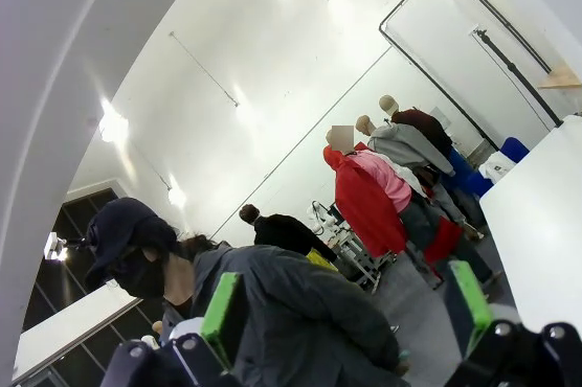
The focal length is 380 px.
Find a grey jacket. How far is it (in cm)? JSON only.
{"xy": [400, 141], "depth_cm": 318.3}
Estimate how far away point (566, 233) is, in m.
0.82
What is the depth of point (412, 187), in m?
2.43
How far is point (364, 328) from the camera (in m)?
0.78
